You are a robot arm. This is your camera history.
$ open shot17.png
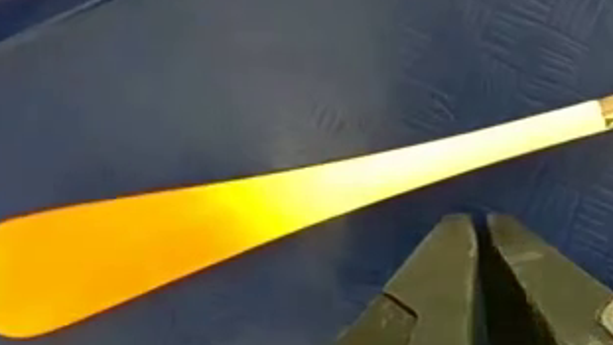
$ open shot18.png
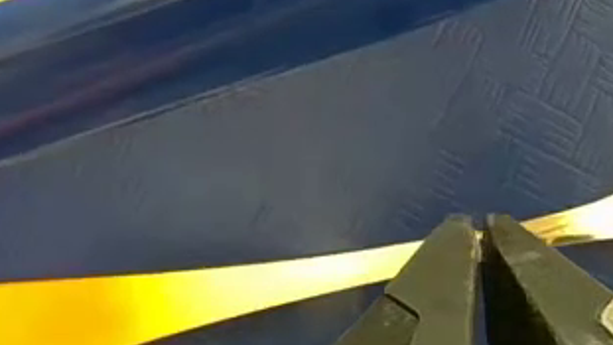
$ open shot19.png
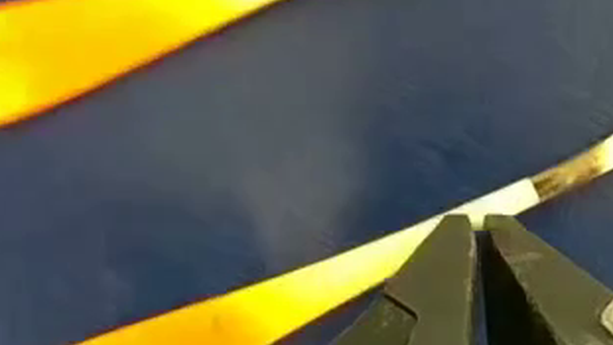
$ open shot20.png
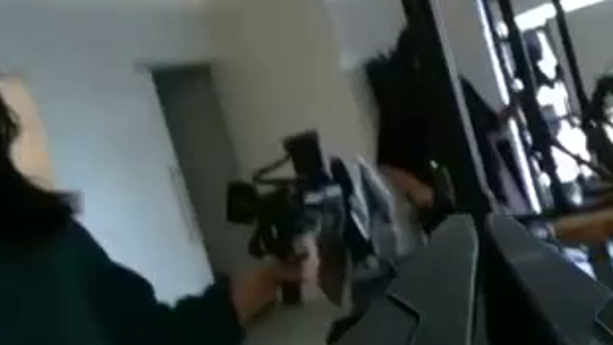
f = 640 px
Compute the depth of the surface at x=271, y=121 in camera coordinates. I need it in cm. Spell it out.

Four hundred sixty-one centimetres

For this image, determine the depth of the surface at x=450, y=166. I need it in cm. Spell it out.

Eighty-five centimetres

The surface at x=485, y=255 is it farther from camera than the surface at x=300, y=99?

No

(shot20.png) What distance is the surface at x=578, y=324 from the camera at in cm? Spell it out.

Seven centimetres

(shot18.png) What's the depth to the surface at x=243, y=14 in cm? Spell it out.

Thirteen centimetres

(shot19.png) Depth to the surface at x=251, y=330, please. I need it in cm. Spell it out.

Thirteen centimetres

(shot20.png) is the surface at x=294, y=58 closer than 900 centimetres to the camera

Yes

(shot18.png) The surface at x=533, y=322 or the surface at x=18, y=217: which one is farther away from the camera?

The surface at x=18, y=217

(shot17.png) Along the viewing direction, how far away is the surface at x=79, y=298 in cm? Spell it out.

Thirteen centimetres

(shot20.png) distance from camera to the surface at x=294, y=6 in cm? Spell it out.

Four hundred forty centimetres

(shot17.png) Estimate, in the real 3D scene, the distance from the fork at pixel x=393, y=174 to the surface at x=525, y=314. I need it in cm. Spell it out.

Four centimetres

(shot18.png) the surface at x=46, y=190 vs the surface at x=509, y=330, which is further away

The surface at x=46, y=190

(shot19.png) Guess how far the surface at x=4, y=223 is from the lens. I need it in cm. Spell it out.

Fourteen centimetres

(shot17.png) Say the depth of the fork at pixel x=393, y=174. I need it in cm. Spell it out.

Eleven centimetres

